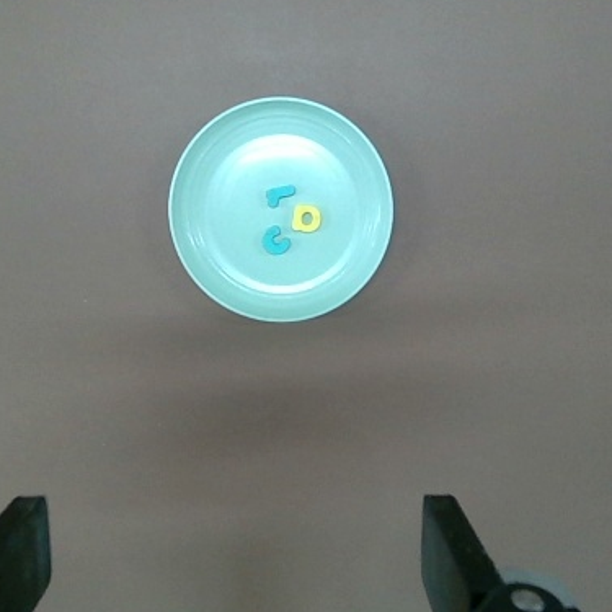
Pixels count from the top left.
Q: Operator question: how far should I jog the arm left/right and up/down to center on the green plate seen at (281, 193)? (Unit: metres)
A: 0.013 m to the right, then 0.095 m up
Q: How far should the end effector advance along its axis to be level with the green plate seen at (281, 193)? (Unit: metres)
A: 0.415 m
